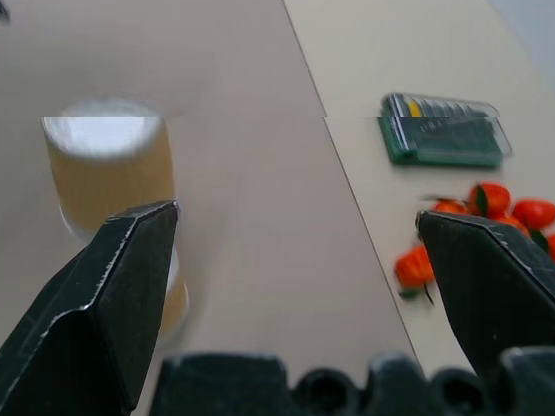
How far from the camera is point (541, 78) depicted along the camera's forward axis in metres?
0.613

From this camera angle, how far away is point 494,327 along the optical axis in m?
0.072

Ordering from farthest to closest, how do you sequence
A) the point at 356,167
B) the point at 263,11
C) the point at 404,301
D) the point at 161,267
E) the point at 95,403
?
1. the point at 263,11
2. the point at 356,167
3. the point at 404,301
4. the point at 161,267
5. the point at 95,403

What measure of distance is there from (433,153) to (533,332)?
1.312 ft

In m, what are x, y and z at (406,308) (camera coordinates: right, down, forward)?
(0.115, 0.090, 0.358)

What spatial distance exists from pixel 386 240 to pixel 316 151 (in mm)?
119

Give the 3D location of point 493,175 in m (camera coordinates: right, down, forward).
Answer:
(0.257, -0.039, 0.471)

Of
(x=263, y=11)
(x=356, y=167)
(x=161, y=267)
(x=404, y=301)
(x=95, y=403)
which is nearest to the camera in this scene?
(x=95, y=403)

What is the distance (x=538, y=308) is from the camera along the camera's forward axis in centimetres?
6.2

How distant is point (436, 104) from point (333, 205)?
19.6 centimetres

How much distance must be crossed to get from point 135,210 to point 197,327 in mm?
239

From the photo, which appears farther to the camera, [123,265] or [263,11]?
[263,11]

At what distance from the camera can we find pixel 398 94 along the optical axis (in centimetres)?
46.3

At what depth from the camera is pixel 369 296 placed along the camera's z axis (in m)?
0.355

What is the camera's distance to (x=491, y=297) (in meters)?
0.073

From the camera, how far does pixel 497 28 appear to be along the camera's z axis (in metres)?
0.675

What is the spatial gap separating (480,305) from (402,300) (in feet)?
0.985

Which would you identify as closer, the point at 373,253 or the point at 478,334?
the point at 478,334

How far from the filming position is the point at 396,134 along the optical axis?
435 millimetres

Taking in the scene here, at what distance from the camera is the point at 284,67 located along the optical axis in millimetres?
485

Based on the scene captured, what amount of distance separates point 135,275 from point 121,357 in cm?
1.4

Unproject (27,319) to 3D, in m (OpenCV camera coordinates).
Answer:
(-0.036, 0.016, 0.056)

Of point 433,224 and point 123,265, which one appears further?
point 433,224
